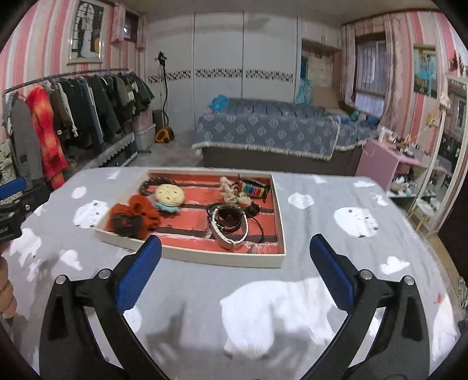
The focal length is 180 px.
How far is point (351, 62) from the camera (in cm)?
218.5
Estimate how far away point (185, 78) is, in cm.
297.3
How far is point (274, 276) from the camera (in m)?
0.237
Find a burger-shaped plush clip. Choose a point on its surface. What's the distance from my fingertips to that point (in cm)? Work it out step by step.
Where the fingertips would meet: pixel (235, 235), depth ≈ 12.9 cm
Burger-shaped plush clip: pixel (169, 195), depth ≈ 34.9 cm
Forward = object depth - fingertip depth = 34.9 - 12.9 = 22.0 cm
Right of the fingertips ≈ -13.0 cm
Down from the fingertips ≈ -1.6 cm
Straight-line distance = sqrt(forward^2 + right^2 + down^2) = sqrt(22.0^2 + (-13.0)^2 + (-1.6)^2) = 25.6 cm
